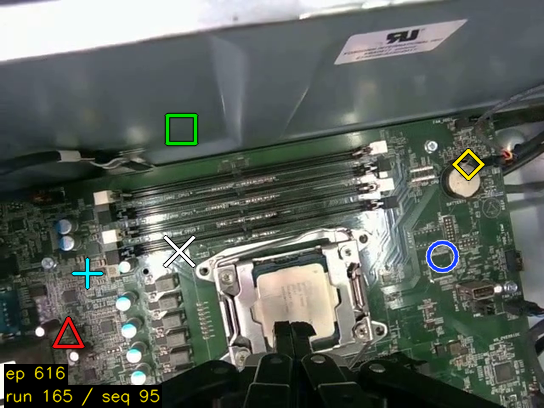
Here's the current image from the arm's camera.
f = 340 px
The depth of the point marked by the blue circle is 20.4 cm.
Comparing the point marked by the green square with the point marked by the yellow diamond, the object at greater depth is the point marked by the yellow diamond.
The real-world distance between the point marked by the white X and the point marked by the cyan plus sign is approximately 5.2 cm.
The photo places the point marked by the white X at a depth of 19.0 cm.
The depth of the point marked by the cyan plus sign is 18.6 cm.
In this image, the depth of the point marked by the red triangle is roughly 18.5 cm.
